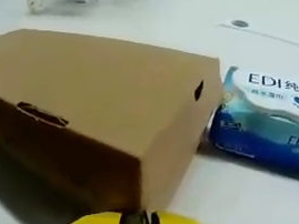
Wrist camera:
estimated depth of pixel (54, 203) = 21 centimetres.
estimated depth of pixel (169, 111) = 12 centimetres.
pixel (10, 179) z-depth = 22 centimetres.
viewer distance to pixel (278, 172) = 22 centimetres.
